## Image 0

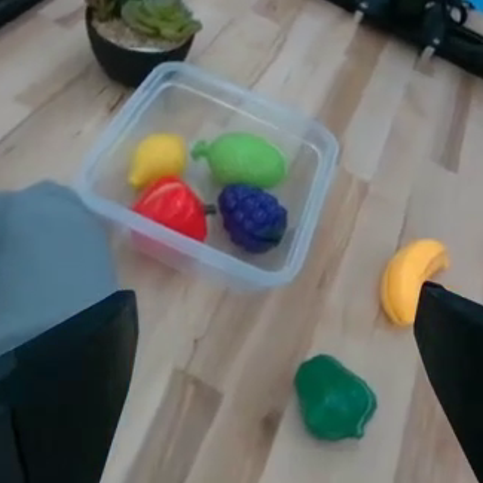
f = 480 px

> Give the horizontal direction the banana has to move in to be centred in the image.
left
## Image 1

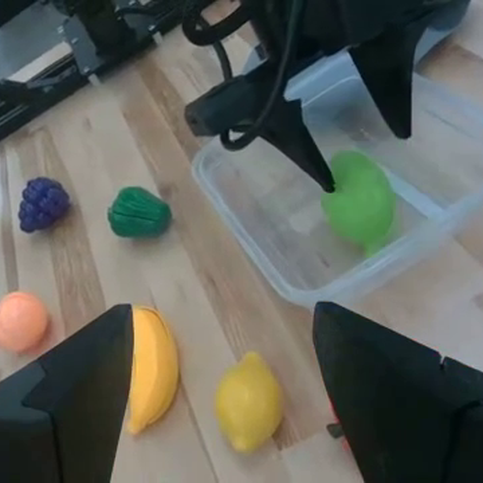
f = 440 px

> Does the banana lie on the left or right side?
left
